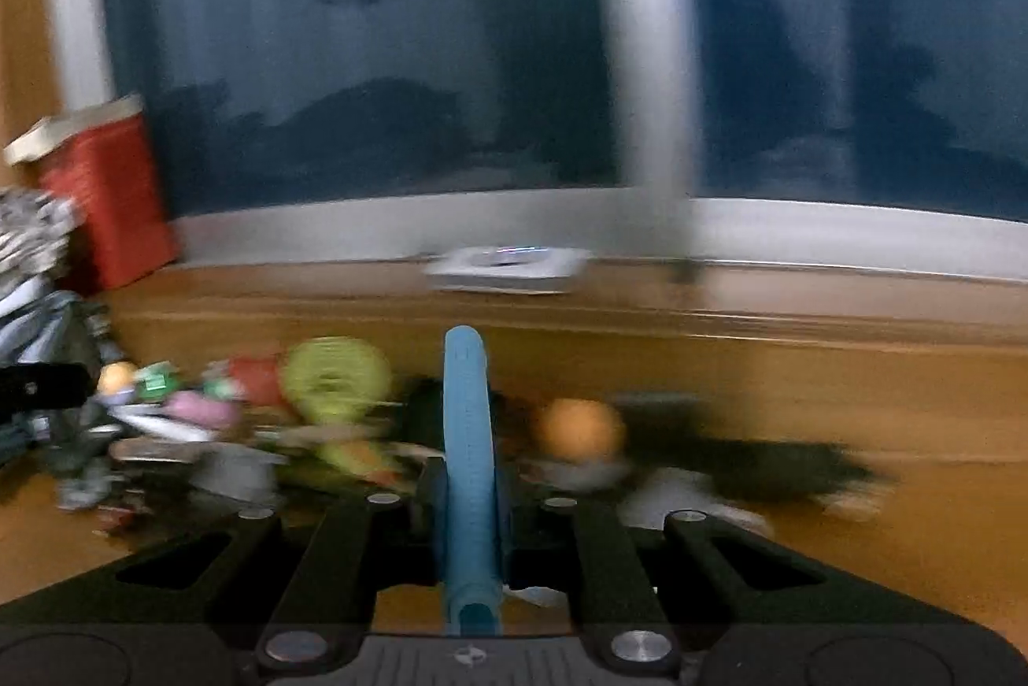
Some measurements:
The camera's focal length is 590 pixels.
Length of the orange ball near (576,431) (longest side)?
5.5 cm
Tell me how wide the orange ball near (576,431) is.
3.7 cm
